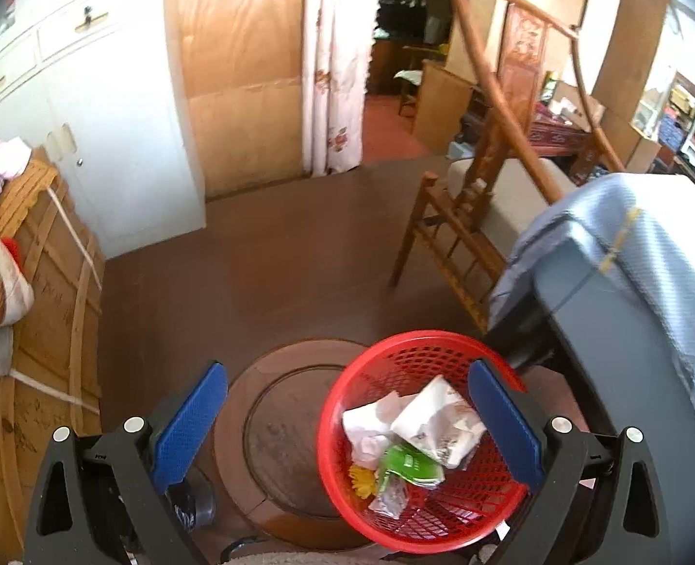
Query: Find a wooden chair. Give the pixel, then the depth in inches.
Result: x=465, y=239, 23.5 inches
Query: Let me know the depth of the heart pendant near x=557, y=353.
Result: heart pendant not found
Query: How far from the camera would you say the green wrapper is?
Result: ~10.0 inches
